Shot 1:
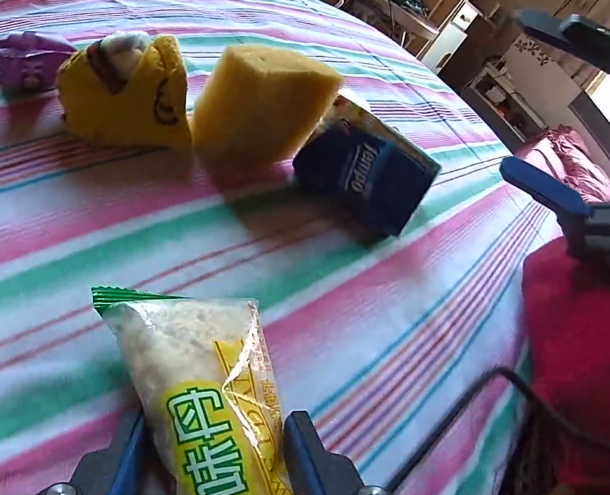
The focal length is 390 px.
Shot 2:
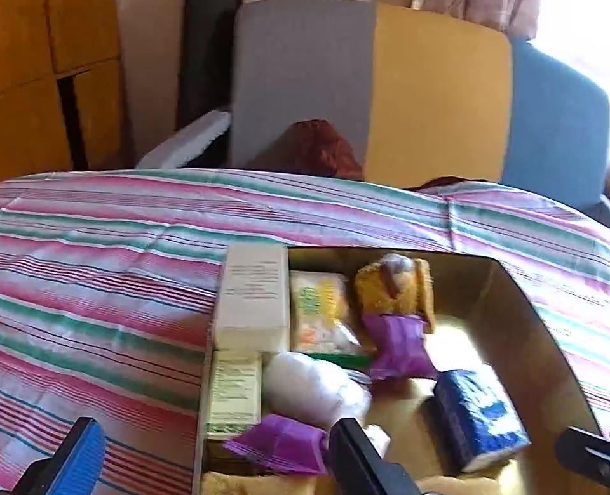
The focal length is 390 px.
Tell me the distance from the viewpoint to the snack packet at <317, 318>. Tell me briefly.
The snack packet at <317, 318> sits about 29.9 centimetres away.
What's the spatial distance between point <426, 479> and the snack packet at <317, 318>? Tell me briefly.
I'd say 14.5 centimetres.
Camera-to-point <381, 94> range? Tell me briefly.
The camera is 97.3 centimetres from point <381, 94>.
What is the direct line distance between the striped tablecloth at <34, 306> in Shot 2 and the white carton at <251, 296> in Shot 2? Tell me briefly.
About 23.9 centimetres apart.
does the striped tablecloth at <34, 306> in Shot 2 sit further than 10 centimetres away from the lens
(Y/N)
Y
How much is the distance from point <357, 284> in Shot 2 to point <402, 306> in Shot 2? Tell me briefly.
Close to 4.6 centimetres.
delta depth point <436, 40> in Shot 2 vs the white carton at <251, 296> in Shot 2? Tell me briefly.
Close to 62.8 centimetres.
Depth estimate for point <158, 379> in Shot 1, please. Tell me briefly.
Point <158, 379> in Shot 1 sits about 10.0 centimetres away.
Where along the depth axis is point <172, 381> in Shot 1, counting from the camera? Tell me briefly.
It's roughly 10.0 centimetres from the lens.
